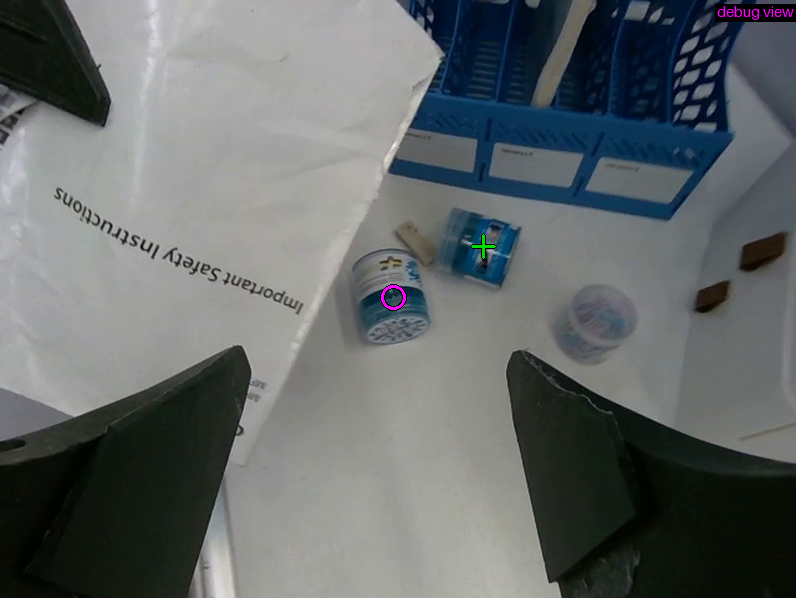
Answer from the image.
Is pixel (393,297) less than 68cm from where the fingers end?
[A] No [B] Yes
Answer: [B]
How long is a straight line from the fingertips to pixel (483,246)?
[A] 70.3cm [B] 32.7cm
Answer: [B]
